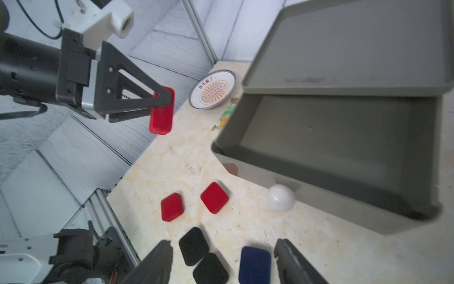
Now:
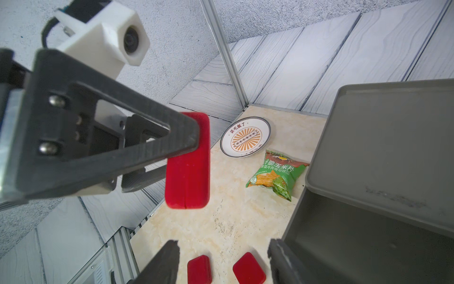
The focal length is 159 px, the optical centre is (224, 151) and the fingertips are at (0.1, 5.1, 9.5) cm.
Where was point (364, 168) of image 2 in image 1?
[289, 66]
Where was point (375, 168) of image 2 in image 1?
[296, 64]
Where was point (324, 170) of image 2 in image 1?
[260, 76]
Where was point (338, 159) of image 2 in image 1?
[271, 65]
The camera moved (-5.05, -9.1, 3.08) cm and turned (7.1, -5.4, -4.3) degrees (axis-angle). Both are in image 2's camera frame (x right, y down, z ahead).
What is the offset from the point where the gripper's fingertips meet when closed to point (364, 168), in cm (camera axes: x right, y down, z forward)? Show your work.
In image 1: (289, 66)
Lens distortion: small, but non-square pixels can throw off triangulation
Depth by eye ≈ 18.5 cm
Right of the camera ≈ 16.4 cm
Down from the camera ≈ 1.8 cm
From the fingertips = (right, down, depth) − fingertips = (16.4, 1.8, 18.5) − (0.1, 5.1, 9.5) = (16.3, -3.3, 9.0) cm
Between the fingers? no
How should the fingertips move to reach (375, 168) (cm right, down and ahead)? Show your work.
In image 1: (296, 64)
Lens distortion: small, but non-square pixels can throw off triangulation
Depth by eye ≈ 18.1 cm
Right of the camera ≈ 17.3 cm
Down from the camera ≈ 1.8 cm
From the fingertips = (right, down, depth) − fingertips = (17.3, 1.8, 18.1) − (0.1, 5.1, 9.5) = (17.2, -3.3, 8.6) cm
Between the fingers? no
